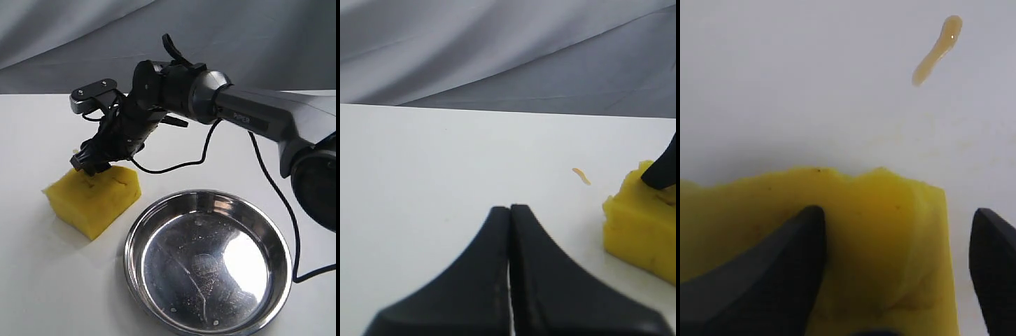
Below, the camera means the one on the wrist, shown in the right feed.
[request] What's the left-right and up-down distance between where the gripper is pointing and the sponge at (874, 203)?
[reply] Left: 0.8 cm; up: 1.6 cm
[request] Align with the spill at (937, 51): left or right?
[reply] Right
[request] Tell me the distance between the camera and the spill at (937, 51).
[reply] 18.9 cm
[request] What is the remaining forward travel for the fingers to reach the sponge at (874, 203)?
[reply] 0.6 cm
